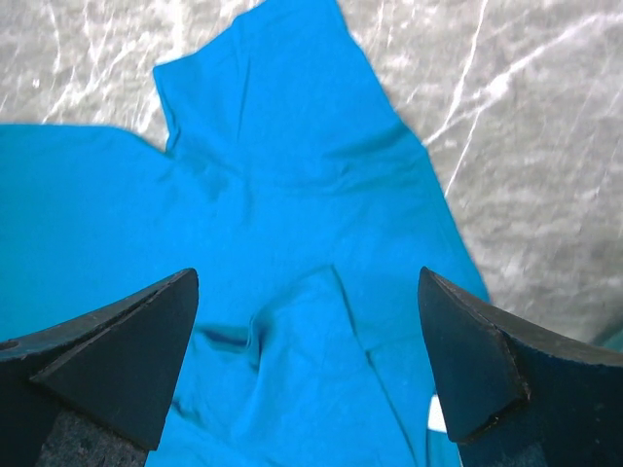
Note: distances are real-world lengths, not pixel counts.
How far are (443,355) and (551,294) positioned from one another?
0.707 feet

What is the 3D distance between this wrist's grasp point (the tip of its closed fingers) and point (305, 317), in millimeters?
174

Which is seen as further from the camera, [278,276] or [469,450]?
[278,276]

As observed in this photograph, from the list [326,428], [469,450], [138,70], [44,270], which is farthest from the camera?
[44,270]

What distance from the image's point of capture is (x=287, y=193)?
31.5cm

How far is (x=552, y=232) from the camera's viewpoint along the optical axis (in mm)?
282

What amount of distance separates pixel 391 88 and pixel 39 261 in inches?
14.11

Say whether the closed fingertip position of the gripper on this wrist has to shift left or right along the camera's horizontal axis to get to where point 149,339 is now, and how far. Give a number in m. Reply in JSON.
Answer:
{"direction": "left", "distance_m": 0.043}

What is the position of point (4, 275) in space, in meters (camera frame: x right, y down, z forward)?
(-0.307, 0.043, 0.368)

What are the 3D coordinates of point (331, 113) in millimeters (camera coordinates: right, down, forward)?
(10, -95, 306)

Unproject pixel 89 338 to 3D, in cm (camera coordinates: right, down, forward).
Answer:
(-5.0, 2.3, 8.2)

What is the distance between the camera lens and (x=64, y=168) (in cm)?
35.2

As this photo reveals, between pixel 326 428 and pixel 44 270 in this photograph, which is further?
pixel 44 270

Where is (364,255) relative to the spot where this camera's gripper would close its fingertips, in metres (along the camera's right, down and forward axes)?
(0.041, 0.000, 0.156)

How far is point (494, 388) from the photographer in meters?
0.082

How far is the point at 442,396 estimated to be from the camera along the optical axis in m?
0.119

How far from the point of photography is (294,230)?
315mm

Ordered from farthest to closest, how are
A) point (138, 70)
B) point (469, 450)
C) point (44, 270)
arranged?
point (44, 270) > point (138, 70) > point (469, 450)

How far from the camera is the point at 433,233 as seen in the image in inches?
11.61

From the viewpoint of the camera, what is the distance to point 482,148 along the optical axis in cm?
28.8

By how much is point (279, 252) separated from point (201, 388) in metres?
0.142

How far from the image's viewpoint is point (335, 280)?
310mm

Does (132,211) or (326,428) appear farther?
(132,211)

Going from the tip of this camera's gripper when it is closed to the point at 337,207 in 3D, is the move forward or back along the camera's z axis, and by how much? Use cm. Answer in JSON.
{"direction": "forward", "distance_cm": 15.9}

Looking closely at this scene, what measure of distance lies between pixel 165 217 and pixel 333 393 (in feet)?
0.681

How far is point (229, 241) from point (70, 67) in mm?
222

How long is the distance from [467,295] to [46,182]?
39.2cm
